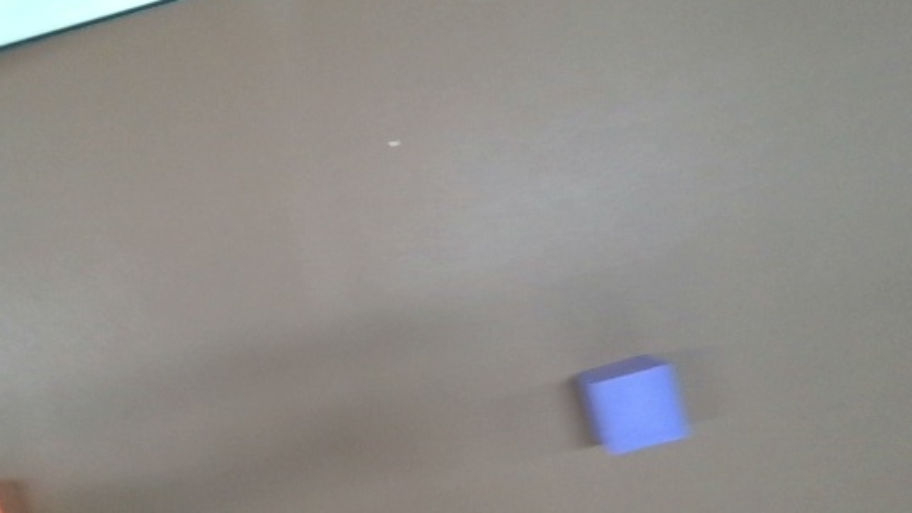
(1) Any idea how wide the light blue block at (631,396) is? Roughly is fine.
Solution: Approx. 0.07 metres
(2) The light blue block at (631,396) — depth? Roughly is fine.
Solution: Approx. 0.52 metres
